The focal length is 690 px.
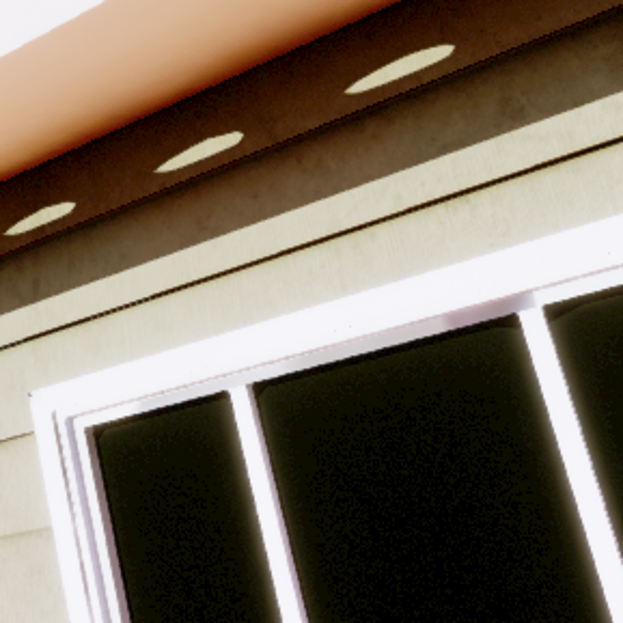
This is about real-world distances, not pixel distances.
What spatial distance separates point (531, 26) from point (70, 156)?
4.19 feet

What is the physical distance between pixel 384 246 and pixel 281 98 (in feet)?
1.45

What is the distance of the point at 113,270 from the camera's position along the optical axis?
6.14ft

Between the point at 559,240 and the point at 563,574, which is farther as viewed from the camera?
the point at 563,574

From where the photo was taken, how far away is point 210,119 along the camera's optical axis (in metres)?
1.70

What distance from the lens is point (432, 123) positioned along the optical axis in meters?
1.44

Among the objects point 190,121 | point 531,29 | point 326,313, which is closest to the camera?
point 531,29

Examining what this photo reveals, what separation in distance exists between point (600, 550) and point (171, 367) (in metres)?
1.05

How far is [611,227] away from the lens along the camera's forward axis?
129 centimetres

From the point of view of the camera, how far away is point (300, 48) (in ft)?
5.17

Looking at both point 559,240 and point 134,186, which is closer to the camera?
point 559,240

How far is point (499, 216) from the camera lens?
4.59 feet

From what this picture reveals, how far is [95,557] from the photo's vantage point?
1981 millimetres

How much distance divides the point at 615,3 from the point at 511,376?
2.60ft

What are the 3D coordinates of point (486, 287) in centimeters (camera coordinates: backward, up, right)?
(-142, 6, 37)

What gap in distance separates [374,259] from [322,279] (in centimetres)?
14

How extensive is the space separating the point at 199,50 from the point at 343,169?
413 millimetres

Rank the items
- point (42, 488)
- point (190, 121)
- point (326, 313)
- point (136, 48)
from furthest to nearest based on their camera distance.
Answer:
1. point (42, 488)
2. point (190, 121)
3. point (326, 313)
4. point (136, 48)

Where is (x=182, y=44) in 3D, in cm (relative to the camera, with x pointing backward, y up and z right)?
(-143, 58, -27)

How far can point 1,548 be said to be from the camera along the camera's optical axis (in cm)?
213

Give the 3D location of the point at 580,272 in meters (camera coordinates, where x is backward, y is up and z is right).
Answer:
(-1.34, 0.08, 0.54)

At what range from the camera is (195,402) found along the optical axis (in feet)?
6.07

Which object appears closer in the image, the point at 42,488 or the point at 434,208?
the point at 434,208
